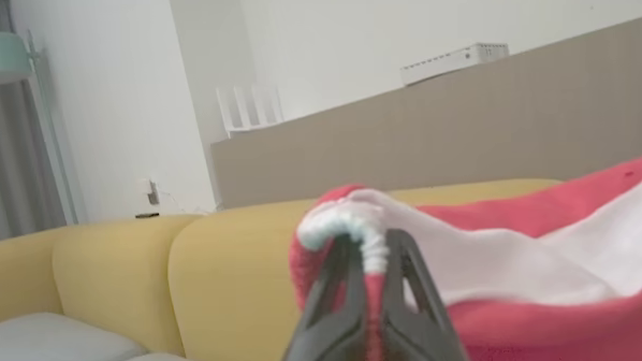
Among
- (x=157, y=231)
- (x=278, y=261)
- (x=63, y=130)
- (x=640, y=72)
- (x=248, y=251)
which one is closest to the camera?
(x=640, y=72)

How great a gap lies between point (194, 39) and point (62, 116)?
1492mm

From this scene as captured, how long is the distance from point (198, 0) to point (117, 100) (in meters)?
0.70

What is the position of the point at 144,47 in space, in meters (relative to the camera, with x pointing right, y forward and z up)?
(-0.651, 2.044, 0.492)

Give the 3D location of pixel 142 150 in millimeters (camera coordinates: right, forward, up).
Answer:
(-733, 2256, 120)

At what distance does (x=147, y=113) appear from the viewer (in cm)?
213.1

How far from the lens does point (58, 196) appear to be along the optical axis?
3418 millimetres

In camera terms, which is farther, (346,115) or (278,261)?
(346,115)

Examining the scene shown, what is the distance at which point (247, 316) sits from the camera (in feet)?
3.87

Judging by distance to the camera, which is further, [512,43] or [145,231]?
[145,231]

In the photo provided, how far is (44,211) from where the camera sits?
3.37m

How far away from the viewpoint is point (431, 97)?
3.514 feet

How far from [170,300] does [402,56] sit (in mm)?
955

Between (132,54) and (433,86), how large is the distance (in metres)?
1.46

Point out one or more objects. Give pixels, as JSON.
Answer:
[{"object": "garment", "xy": [631, 356]}]

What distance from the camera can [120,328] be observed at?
1.83 metres

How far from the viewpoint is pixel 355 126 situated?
125.8 centimetres

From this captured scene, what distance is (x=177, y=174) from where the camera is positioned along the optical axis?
80.23 inches
